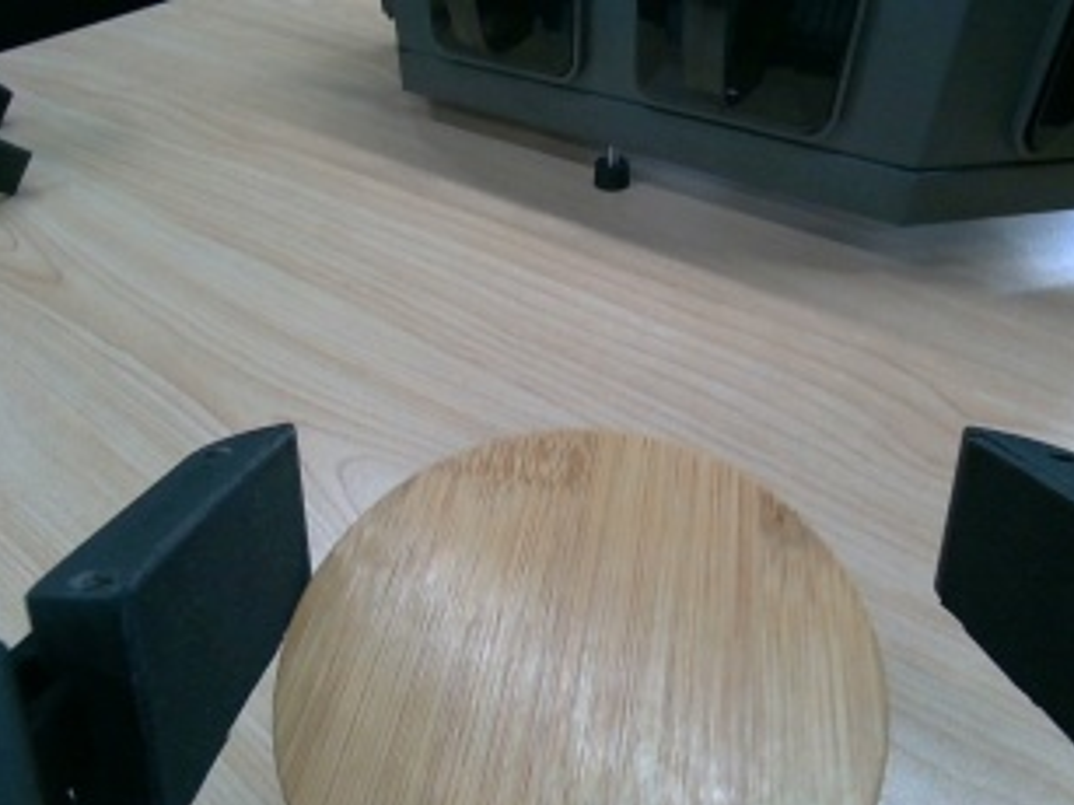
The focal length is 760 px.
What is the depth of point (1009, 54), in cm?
23.3
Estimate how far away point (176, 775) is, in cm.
6.9
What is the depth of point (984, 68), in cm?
23.5
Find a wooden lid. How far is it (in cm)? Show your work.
Pixel: (578, 666)
Edge pixels: (287, 639), (871, 633)
Size in pixels = sqrt((871 - 287)**2 + (639 - 633)**2) = 584 px
Physical size ~ 6.4 cm
Depth = focal length * physical size / size in pixels = 760 * 6.4 / 584 = 8.3 cm
